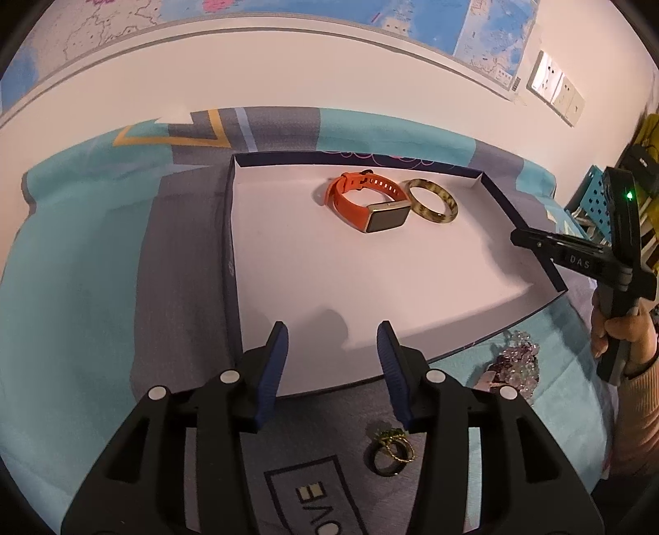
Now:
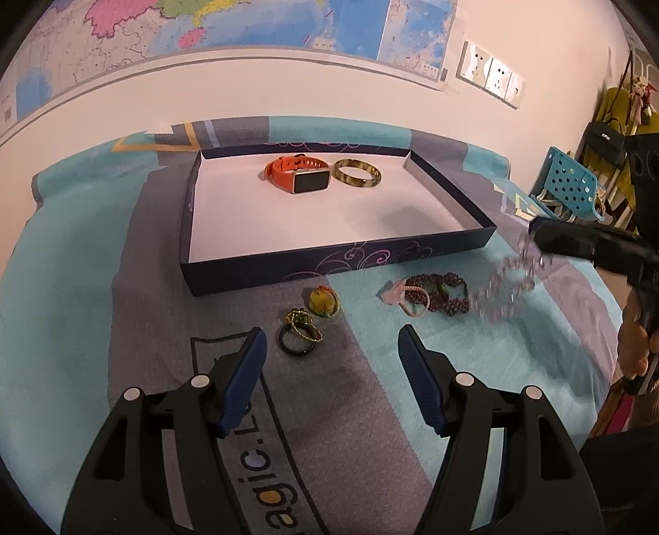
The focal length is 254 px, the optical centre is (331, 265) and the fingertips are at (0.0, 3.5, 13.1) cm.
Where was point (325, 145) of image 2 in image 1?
[396, 160]
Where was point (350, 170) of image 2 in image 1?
[422, 194]
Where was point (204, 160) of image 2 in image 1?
[239, 168]
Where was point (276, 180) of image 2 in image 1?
[340, 209]
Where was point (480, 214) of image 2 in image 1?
[555, 273]
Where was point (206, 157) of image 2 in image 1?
[242, 164]
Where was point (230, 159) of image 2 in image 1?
[275, 169]
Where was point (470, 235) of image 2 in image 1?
[551, 305]
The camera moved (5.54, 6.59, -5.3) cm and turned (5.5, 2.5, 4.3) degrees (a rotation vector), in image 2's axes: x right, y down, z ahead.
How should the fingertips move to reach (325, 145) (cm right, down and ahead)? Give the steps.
In image 1: (396, 160)
Lens distortion: too large to triangulate
Depth by eye: about 29.9 cm
Right of the camera: about -0.8 cm
Down from the camera: about -15.3 cm
Offset = (right, down, depth) - fingertips = (-0.8, -15.3, 29.9) - (0.0, 3.5, 13.1) = (-0.8, -18.8, 16.8) cm
Between the fingers? no
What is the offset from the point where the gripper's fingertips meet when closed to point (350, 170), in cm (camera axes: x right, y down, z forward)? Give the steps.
In image 1: (422, 194)
Lens distortion: too large to triangulate
Depth by eye: about 31.7 cm
Right of the camera: about 2.4 cm
Down from the camera: about -12.6 cm
Offset = (right, down, depth) - fingertips = (2.4, -12.6, 31.7) - (0.0, 3.5, 13.1) = (2.4, -16.1, 18.6) cm
Between the fingers? no
